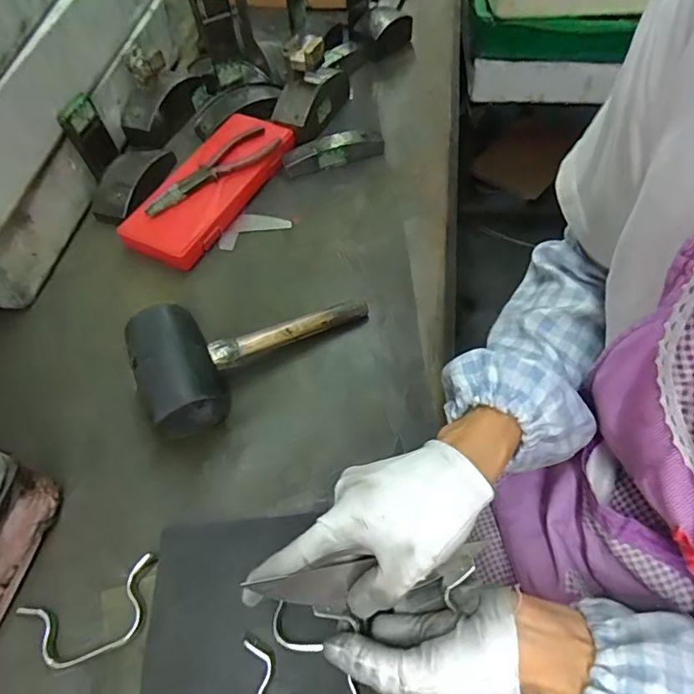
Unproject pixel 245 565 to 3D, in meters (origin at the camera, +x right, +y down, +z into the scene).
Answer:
(-0.080, 0.173, 0.382)

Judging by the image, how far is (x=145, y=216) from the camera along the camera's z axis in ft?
1.858

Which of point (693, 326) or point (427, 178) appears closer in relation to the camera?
point (693, 326)

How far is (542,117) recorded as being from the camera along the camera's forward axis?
1.514 m

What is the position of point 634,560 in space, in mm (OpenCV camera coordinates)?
(196, 145, 325)

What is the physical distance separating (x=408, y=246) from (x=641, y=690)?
0.465 m

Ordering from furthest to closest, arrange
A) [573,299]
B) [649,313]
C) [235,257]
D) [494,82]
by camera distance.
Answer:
[494,82], [235,257], [573,299], [649,313]

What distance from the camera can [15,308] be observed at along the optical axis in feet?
1.795

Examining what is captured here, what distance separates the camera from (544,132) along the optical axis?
5.026ft

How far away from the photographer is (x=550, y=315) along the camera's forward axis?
0.354 metres

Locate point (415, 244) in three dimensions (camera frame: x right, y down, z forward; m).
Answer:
(0.084, -0.126, 0.592)

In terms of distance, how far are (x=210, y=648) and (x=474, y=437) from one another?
0.816ft

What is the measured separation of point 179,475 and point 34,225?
332 mm

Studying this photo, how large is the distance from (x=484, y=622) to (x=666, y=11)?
32.1cm

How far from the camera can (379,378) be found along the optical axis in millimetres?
469

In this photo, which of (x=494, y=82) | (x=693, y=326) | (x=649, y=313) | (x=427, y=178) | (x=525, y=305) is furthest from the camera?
(x=494, y=82)

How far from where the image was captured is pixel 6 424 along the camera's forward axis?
18.77 inches

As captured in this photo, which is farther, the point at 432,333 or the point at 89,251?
the point at 89,251

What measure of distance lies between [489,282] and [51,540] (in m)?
1.277

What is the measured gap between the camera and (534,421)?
0.987ft

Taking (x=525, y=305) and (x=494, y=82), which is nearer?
(x=525, y=305)

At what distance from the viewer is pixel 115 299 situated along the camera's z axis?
1.848ft

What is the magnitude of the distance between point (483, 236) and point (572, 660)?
4.671ft
